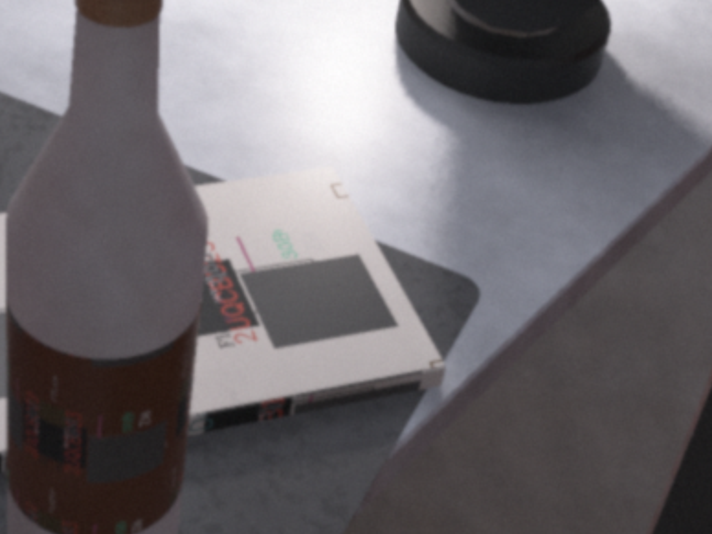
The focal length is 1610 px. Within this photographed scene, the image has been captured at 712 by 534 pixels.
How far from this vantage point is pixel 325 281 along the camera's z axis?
0.854 metres

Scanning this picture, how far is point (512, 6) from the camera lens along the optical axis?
3.220ft

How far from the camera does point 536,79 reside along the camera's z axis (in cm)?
100.6

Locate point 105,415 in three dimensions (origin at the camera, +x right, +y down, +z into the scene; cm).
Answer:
(-9.7, 5.8, 62.6)

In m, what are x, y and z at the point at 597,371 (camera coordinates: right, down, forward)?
(0.213, 0.092, 1.432)

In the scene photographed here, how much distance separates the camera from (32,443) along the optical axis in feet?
2.127

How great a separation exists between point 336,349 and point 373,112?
0.737ft

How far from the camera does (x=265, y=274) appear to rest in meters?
0.851

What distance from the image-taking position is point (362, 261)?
2.852 feet

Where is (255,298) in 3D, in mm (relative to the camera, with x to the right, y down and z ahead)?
(-52, 16, 837)

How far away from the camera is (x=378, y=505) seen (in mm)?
1726

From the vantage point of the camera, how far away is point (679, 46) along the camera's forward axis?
1097mm

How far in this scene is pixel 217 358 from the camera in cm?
80.2
